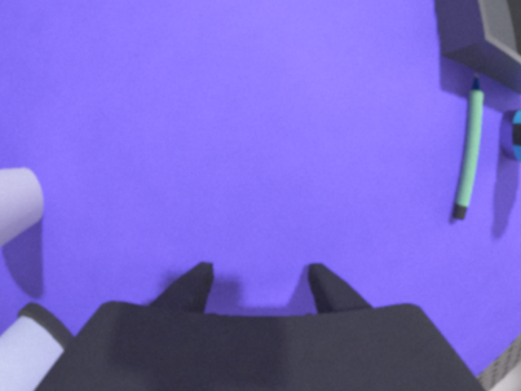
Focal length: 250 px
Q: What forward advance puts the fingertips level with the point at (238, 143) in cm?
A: roughly 0.7 centimetres
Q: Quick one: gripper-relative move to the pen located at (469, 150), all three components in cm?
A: right by 14.9 centimetres, up by 7.7 centimetres, forward by 0.2 centimetres
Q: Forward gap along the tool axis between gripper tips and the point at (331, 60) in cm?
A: roughly 0.9 centimetres
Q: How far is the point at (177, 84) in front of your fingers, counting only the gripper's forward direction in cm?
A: roughly 0.7 centimetres
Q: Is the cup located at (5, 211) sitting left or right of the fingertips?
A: left
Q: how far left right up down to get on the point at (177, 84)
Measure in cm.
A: left by 4.7 centimetres, up by 11.1 centimetres
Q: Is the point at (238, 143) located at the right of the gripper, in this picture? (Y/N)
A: N
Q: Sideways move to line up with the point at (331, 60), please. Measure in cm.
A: right by 4.1 centimetres
